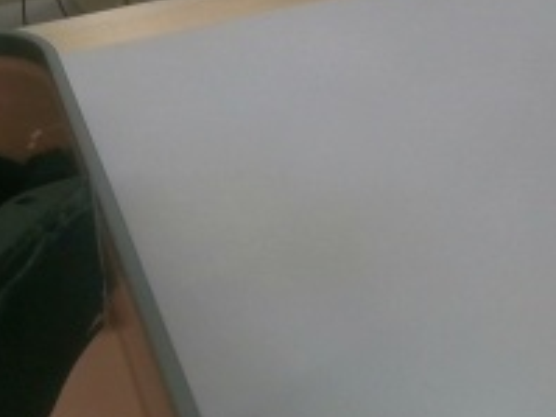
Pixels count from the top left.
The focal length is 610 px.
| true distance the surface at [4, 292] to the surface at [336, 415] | 7.0 inches |
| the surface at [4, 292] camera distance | 2.9 inches |
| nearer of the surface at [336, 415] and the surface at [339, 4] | the surface at [336, 415] |
